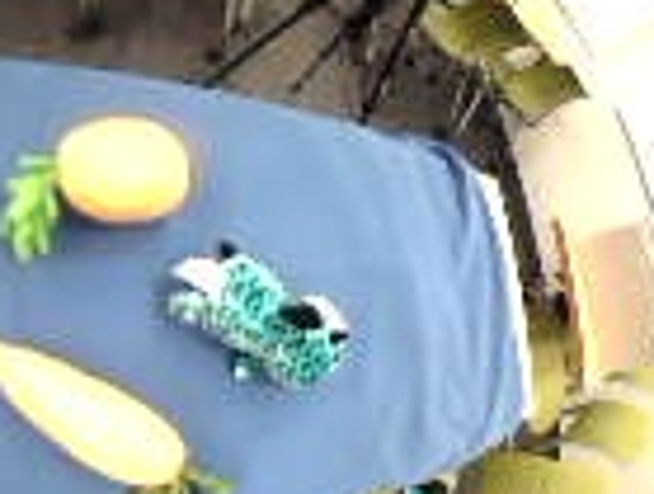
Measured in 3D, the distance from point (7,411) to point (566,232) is 128 cm.
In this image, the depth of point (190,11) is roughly 135 cm.
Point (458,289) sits 53 cm from the camera.
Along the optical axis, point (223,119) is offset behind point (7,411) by 20 cm.
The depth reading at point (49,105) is 27 cm.
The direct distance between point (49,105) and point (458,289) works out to 57 cm.
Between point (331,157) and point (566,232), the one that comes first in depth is point (331,157).
